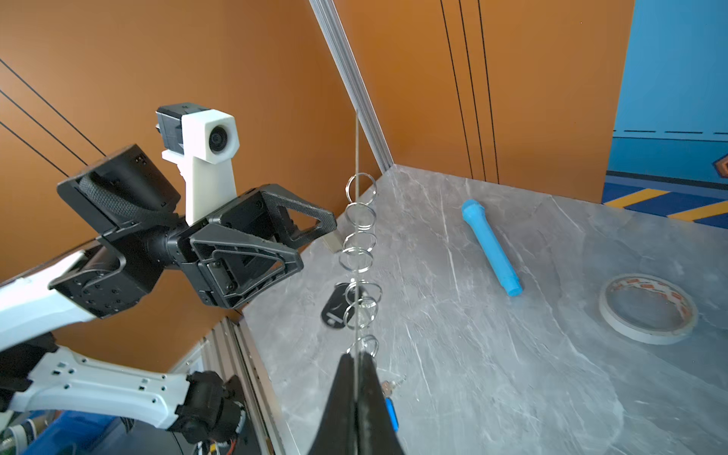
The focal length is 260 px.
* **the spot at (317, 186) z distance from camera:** 84.4 centimetres
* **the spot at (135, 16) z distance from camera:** 51.1 centimetres
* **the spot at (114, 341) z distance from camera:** 64.0 centimetres
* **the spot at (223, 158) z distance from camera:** 20.6 centimetres
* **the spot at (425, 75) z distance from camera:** 62.4 centimetres
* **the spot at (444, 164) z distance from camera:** 77.4 centimetres
